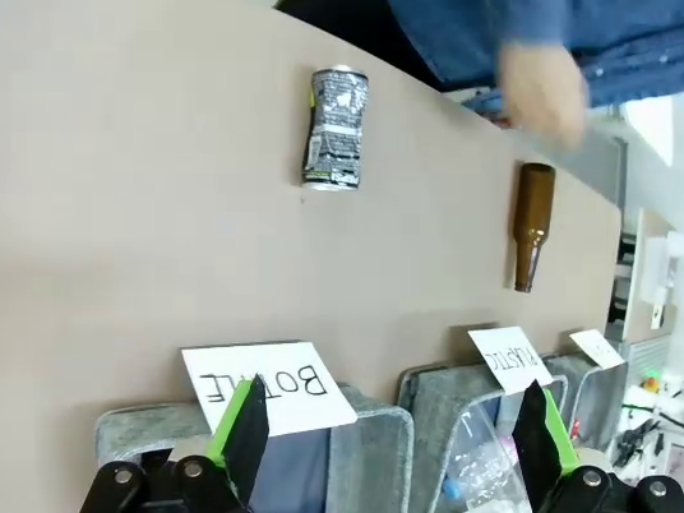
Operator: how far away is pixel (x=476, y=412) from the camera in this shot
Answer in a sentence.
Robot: Pixel (x=476, y=412) is at a depth of 63.7 cm.
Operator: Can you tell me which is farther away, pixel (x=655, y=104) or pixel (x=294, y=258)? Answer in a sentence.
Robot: In this photo, of pixel (x=655, y=104) and pixel (x=294, y=258), the more distant one is pixel (x=655, y=104).
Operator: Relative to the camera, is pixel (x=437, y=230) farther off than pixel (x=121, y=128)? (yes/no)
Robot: Yes.
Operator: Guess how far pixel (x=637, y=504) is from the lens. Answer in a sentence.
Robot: Pixel (x=637, y=504) appears at a camera distance of 7.9 cm.
